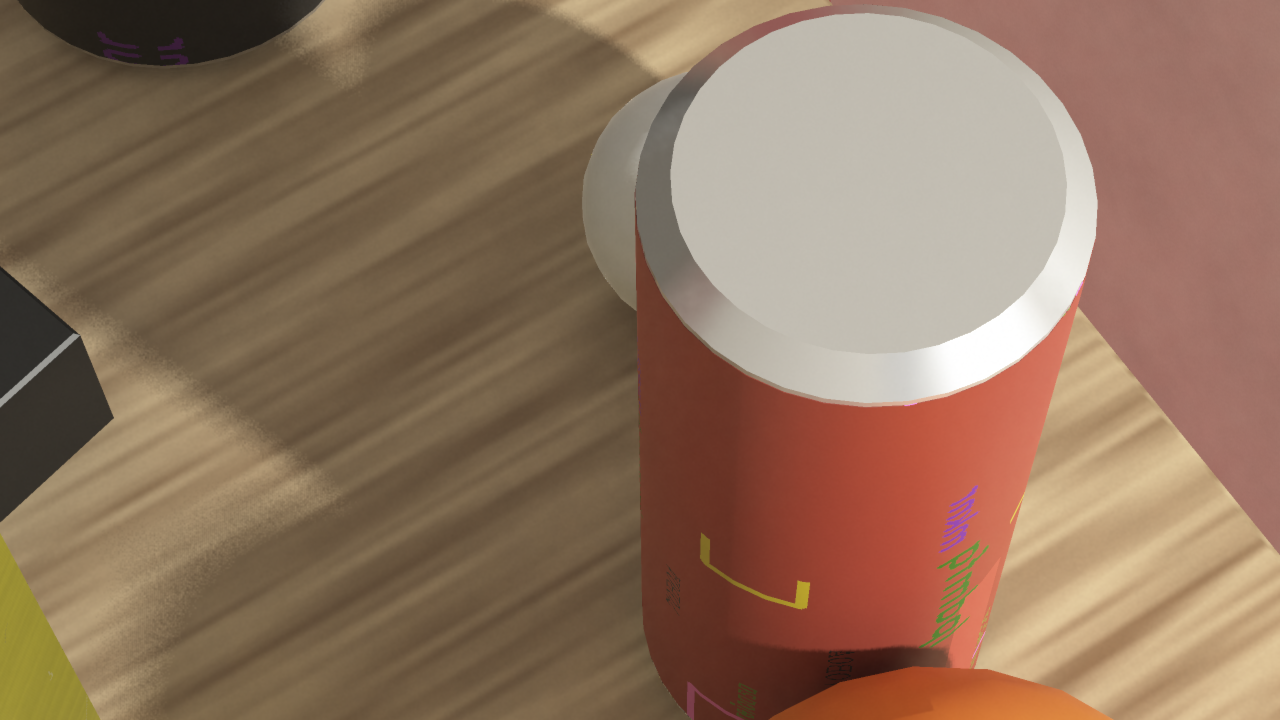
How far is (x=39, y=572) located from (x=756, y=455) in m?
0.158

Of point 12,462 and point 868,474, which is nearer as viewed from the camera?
point 868,474

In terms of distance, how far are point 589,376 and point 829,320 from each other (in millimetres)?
150

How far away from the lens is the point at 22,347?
419mm

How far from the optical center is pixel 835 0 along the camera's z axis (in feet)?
3.787

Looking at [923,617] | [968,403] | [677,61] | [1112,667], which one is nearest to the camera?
[968,403]

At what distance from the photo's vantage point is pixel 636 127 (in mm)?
427

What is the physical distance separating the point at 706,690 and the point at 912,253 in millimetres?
114

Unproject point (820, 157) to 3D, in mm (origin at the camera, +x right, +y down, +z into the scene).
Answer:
(21, -23, 313)

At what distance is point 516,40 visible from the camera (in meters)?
0.481

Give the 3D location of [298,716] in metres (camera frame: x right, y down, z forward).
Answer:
(-0.053, 0.055, 0.424)

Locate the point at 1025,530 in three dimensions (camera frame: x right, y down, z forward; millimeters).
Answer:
(61, 27, 437)

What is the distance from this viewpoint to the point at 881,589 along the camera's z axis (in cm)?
35.2

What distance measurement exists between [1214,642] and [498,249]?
0.134 metres

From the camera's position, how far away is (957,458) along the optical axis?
0.322 meters

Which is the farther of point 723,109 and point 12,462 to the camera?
point 12,462

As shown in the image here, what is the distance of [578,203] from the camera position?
1.527ft

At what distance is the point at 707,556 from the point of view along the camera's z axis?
1.176 feet

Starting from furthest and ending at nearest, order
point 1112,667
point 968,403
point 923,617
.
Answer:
point 1112,667
point 923,617
point 968,403

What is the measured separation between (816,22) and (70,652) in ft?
0.577

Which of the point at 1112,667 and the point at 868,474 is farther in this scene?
the point at 1112,667

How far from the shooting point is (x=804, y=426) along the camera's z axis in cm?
31.1

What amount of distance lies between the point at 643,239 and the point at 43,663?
127 mm
